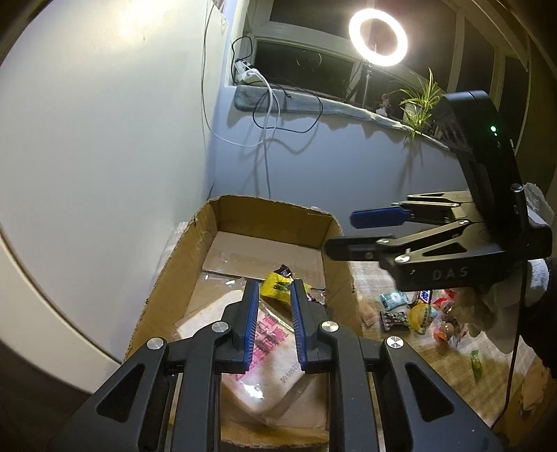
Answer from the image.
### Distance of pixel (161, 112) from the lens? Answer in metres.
Approx. 0.207m.

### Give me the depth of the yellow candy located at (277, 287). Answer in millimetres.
Approx. 206mm.

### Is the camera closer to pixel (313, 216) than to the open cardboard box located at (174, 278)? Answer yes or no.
No.

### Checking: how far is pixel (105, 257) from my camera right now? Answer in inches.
Approx. 5.4in.

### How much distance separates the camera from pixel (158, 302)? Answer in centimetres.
Approx. 15.5cm.

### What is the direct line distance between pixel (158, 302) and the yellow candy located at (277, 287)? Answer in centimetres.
Approx. 11.3cm.

